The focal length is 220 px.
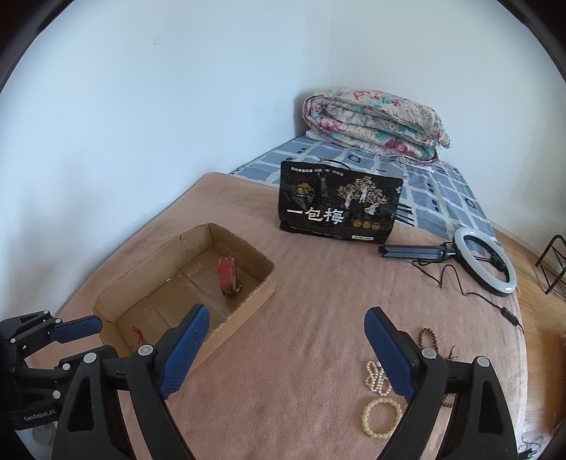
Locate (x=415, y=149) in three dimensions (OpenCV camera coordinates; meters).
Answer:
(0.633, -0.467, 0.842)

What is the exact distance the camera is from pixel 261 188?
57.7 centimetres

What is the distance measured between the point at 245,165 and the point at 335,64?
109.8cm

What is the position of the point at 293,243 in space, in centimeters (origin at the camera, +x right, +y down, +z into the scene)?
(1.7, -0.4, 43.6)

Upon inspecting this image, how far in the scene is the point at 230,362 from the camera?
258 mm

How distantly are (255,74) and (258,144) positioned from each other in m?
0.295

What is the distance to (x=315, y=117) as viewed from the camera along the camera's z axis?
93.6 centimetres

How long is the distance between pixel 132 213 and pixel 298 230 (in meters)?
0.395

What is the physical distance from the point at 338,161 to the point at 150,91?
2.302ft

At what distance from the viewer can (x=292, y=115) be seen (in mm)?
961

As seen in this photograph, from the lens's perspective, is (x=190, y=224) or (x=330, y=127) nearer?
(x=190, y=224)

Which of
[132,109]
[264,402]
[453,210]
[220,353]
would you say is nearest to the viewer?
[264,402]

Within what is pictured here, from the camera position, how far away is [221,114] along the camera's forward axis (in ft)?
1.844

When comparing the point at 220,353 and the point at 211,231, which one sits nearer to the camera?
the point at 220,353

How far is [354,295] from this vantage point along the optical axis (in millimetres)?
347

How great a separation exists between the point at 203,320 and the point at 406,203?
2.288 ft

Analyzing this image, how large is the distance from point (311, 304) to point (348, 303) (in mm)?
61

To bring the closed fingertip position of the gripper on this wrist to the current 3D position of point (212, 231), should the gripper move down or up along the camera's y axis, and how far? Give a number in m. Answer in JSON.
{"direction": "up", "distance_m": 0.062}

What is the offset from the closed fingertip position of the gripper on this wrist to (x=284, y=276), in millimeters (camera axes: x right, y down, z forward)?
(-1, 16, 245)

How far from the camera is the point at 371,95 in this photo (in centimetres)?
78.0

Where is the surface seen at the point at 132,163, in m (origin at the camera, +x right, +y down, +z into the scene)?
(-0.341, -0.184, 0.373)

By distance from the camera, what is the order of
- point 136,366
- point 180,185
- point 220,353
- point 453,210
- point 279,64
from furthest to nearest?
point 279,64 > point 453,210 > point 180,185 > point 220,353 > point 136,366

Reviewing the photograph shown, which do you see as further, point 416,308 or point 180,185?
point 180,185

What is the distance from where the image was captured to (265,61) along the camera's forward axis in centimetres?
59.9

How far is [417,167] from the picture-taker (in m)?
0.888

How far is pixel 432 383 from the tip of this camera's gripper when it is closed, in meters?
0.093

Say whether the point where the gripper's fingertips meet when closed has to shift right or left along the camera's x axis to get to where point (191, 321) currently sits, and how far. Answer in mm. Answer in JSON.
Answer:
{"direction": "left", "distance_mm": 46}
